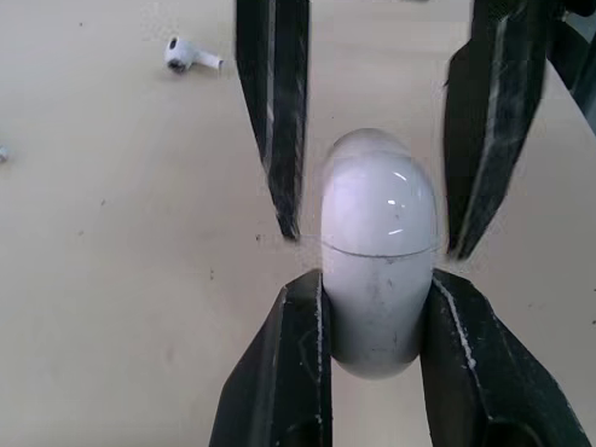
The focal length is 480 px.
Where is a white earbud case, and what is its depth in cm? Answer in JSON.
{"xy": [376, 266], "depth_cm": 7.4}
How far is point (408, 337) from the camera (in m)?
0.082
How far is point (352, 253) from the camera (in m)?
0.075
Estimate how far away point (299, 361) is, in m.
0.068
